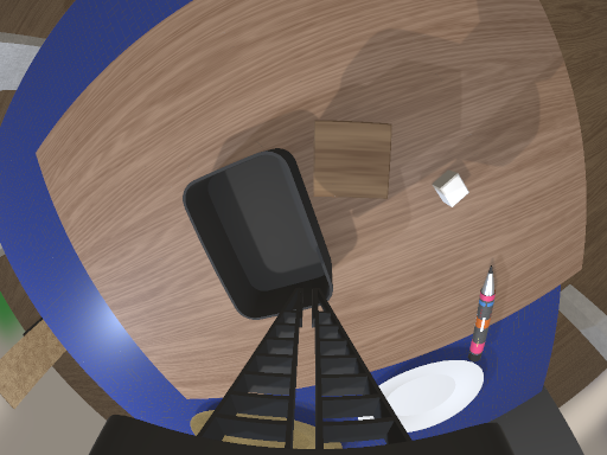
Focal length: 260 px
The surface at (x=311, y=263) or the cube at pixel (x=351, y=159): which one is nearer the camera?
(A) the cube at pixel (x=351, y=159) (B) the surface at (x=311, y=263)
A
The surface at (x=184, y=373) or the block at pixel (x=451, y=187): which one is nearer the camera?
(A) the block at pixel (x=451, y=187) (B) the surface at (x=184, y=373)
A
The plate at pixel (x=432, y=392) or the tray at pixel (x=260, y=232): which one is nearer the camera?
(A) the plate (B) the tray
B
